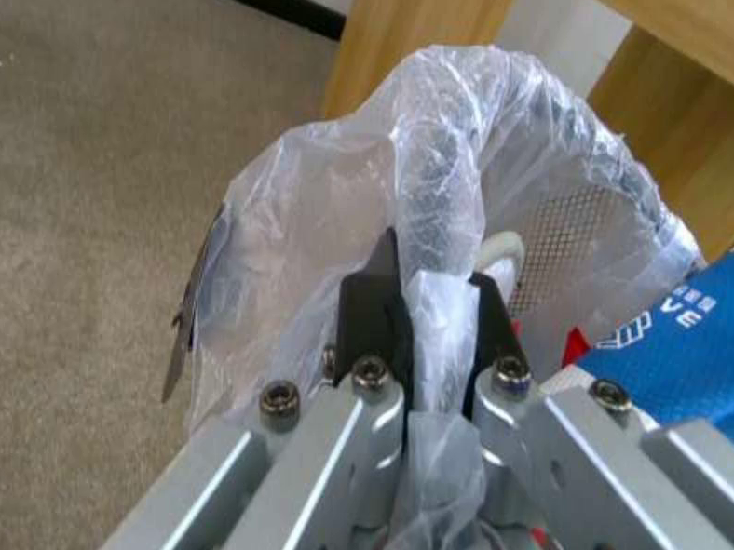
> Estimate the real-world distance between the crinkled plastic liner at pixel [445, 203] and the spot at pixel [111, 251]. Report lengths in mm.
537 millimeters
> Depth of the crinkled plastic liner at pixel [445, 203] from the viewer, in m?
0.111 meters
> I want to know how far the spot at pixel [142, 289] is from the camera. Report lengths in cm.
52.9 centimeters
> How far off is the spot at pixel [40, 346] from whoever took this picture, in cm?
45.3 centimeters
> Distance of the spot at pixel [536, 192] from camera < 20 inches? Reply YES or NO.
YES
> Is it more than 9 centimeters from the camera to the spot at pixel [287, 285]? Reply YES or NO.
YES
